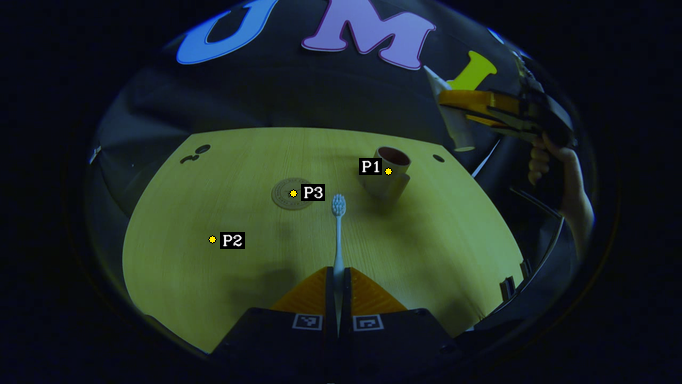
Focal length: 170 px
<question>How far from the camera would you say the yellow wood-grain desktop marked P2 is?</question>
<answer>Depth: 22 cm.</answer>
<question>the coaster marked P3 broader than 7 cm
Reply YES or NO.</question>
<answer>YES</answer>
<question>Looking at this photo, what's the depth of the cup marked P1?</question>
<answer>Somewhere near 31 cm.</answer>
